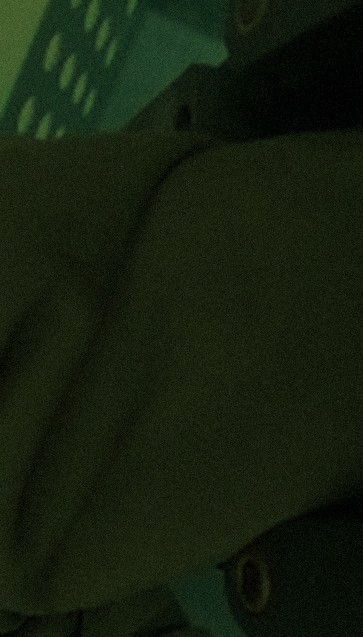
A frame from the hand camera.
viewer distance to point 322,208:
7 cm
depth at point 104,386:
7 cm
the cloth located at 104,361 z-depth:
7 cm
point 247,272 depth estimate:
7 cm
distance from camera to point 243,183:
7 cm
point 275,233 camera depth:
7 cm
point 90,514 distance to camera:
8 cm
